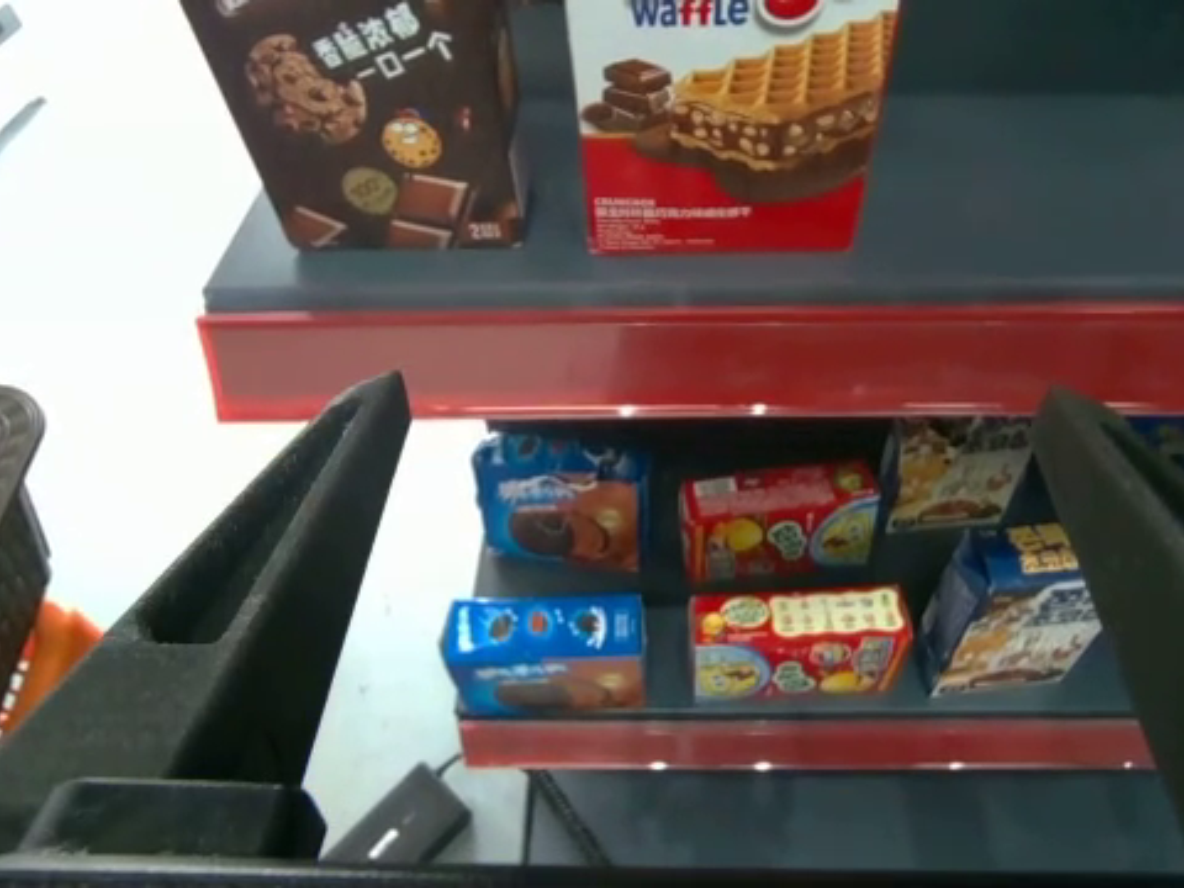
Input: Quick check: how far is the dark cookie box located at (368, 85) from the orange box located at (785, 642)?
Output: 41.2cm
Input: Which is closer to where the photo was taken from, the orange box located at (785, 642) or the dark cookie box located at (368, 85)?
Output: The dark cookie box
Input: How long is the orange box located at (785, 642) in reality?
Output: 14.4cm
